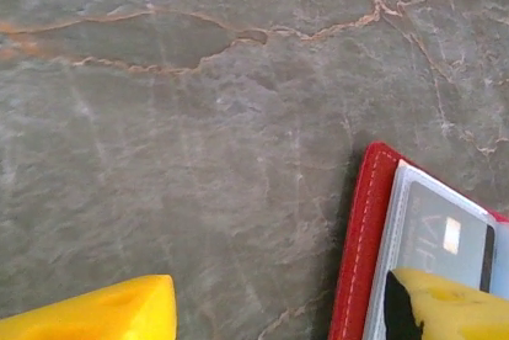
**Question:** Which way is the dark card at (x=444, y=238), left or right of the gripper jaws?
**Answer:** Horizontally, the dark card at (x=444, y=238) is offset from the gripper to the right.

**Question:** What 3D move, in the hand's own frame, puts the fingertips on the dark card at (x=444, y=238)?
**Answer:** Measured from the fingertips in the gripper frame, the dark card at (x=444, y=238) lies 55 mm to the right, 33 mm down and 57 mm forward.

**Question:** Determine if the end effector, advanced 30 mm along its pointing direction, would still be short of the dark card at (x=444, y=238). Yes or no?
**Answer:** yes

